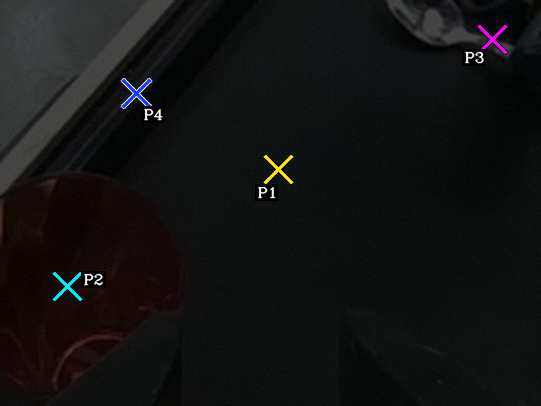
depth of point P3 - 56.0 centimetres
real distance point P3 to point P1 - 19.0 centimetres
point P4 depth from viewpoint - 48.4 centimetres
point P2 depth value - 34.6 centimetres
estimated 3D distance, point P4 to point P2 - 17.5 centimetres
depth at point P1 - 49.5 centimetres
